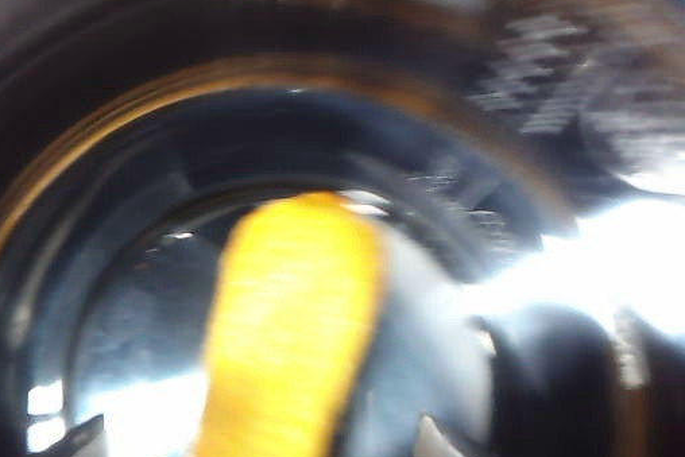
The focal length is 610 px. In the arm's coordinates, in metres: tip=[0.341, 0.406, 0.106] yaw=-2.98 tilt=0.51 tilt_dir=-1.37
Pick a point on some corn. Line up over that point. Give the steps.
Corn: at (274, 410)
Spot straight below the gripper: (263, 429)
Gap right in the image ≈ 0.003 m
Gap up in the image ≈ 0.005 m
Image right, in the arm's axes = (cos(yaw), sin(yaw)) = (cos(-2.98), sin(-2.98)) = (-0.987, -0.161)
Image up, in the arm's axes = (-sin(yaw), cos(yaw)) = (0.161, -0.987)
Move = gap right · image right + gap up · image up = 0.003 · (-0.987, -0.161) + 0.005 · (0.161, -0.987) = (-0.002, -0.005) m
New position = tip + move = (0.341, 0.406) + (-0.002, -0.005) = (0.339, 0.401) m
Distance to move = √((-0.002)² + (-0.005)²) = 0.005 m
Lined up already (within 0.02 m)? 0.005 < 0.02, so yes
